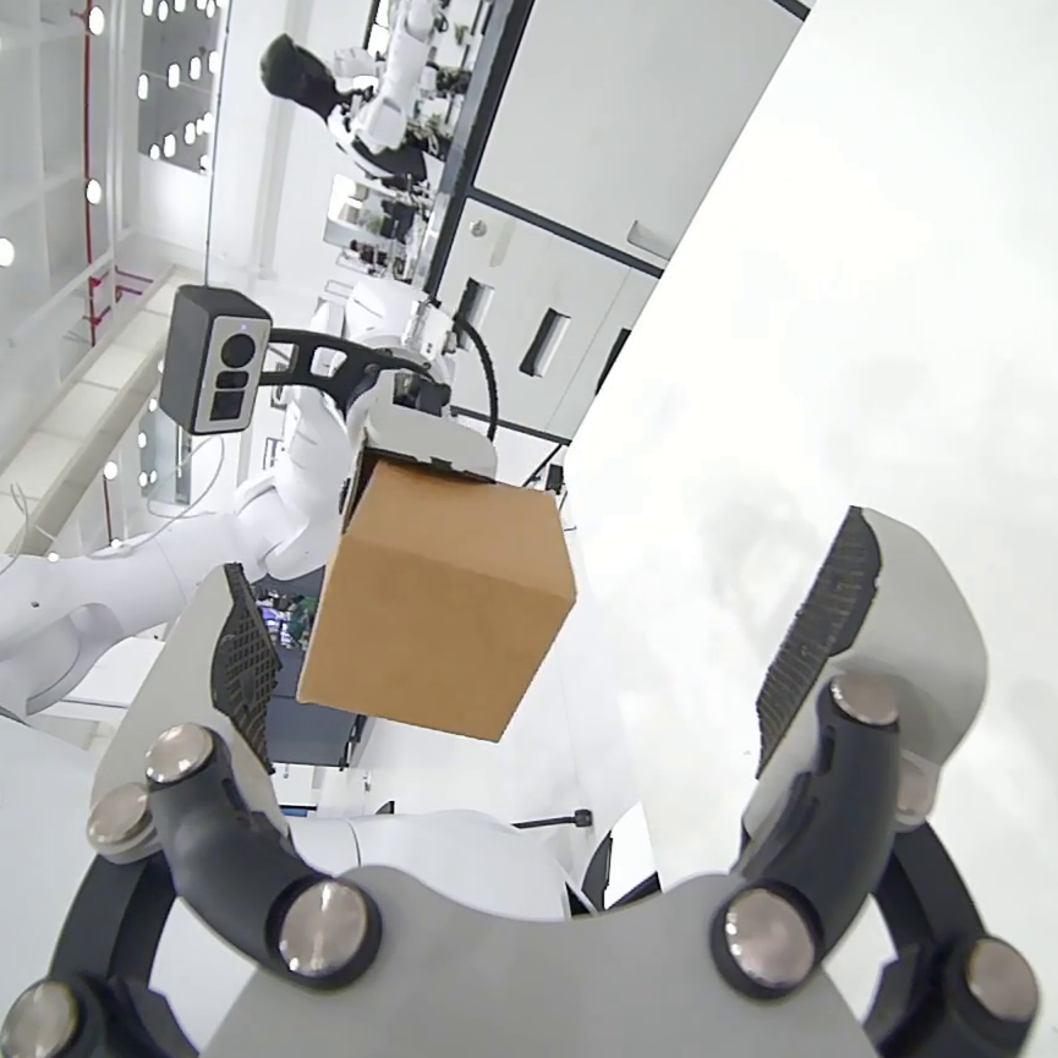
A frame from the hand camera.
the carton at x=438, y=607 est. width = 8 centimeters
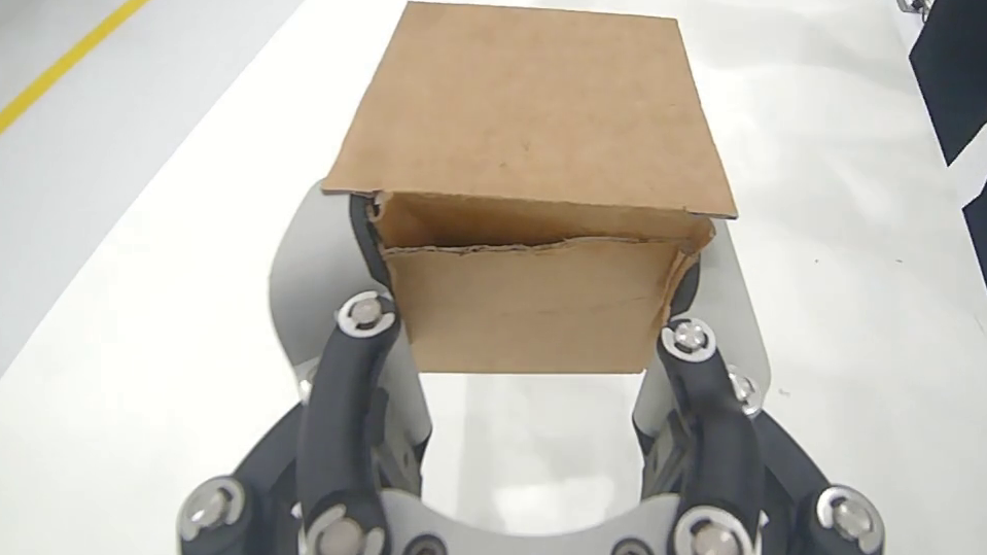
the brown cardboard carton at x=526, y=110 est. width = 8 centimeters
